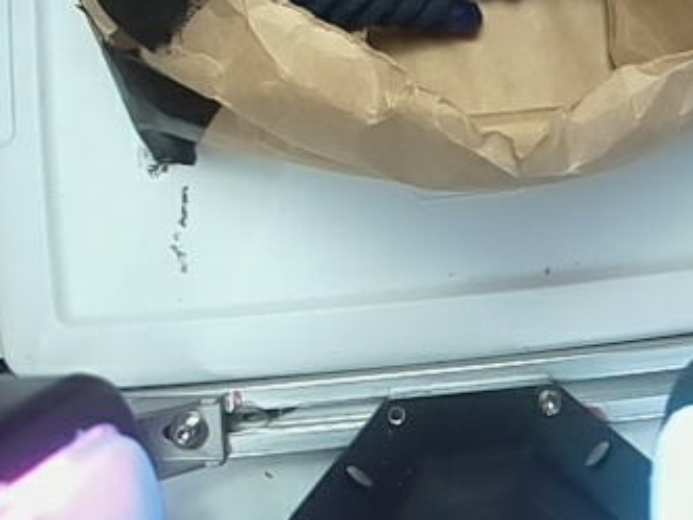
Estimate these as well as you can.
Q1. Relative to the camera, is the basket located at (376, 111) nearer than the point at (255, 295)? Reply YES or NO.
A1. YES

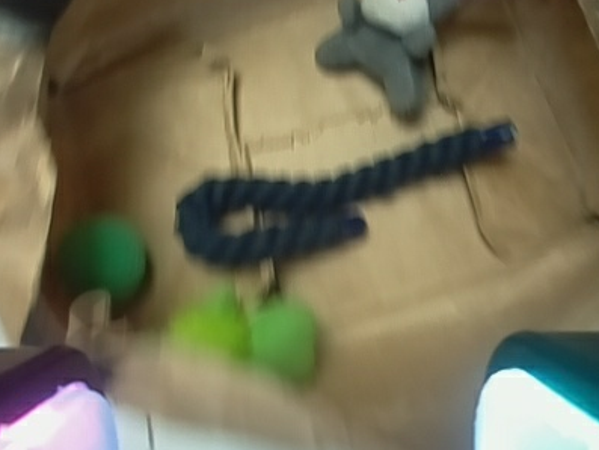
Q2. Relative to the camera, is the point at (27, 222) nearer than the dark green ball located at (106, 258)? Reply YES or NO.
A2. YES

